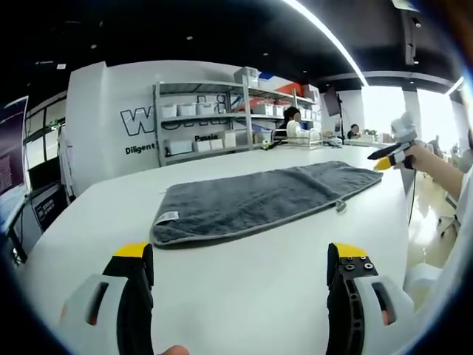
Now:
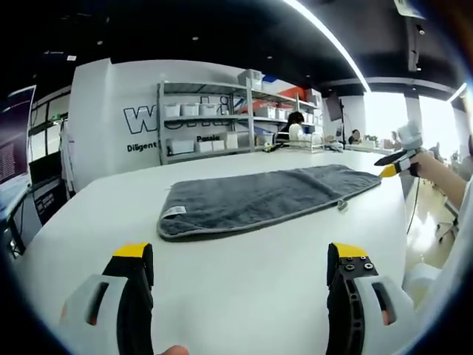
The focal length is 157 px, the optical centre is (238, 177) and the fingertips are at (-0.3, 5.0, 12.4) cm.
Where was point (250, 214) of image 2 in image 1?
[244, 218]
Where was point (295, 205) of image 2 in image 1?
[291, 207]
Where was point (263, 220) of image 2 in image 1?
[256, 225]
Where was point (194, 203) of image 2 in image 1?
[188, 208]
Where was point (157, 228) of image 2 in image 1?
[150, 235]
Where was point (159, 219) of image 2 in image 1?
[152, 225]
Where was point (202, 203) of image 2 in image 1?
[195, 208]
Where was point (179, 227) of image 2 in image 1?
[171, 234]
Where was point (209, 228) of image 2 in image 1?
[201, 235]
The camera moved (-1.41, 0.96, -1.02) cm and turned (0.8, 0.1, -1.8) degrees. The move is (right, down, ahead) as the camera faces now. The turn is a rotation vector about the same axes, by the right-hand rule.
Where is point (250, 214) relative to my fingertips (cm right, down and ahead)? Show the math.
Match in image 1: (244, 218)
Lens distortion: small
Corrected for the turn = (244, 218) rotated by (-0.8, -0.1, 1.8) degrees = (242, 221)
Shift in x = 242 - 250 = -8 px, too small to triangulate
Depth by eye ~ 27.9 cm
Right of the camera = (x - centre x) * depth / focal length = (250 - 238) * 27.9 / 157 = 2.1 cm
Down from the camera = (y - centre y) * depth / focal length = (214 - 177) * 27.9 / 157 = 6.6 cm
From the fingertips = (right, down, depth) - fingertips = (2.1, 6.6, 27.9) - (-0.3, 5.0, 12.4) = (2.4, 1.6, 15.5) cm
If I closed now, would that point be between the fingertips? no
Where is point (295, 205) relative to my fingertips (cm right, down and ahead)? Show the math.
Match in image 1: (291, 207)
Lens distortion: small
Corrected for the turn = (291, 207) rotated by (-0.8, -0.1, 1.8) degrees = (290, 211)
Shift in y = 211 - 205 = 6 px, too small to triangulate
Depth by eye ~ 30.1 cm
Right of the camera ~ 11.5 cm
Down from the camera ~ 5.6 cm
From the fingertips = (right, down, depth) - fingertips = (11.5, 5.6, 30.1) - (-0.3, 5.0, 12.4) = (11.8, 0.6, 17.7) cm
If I closed now, would that point be between the fingertips? no
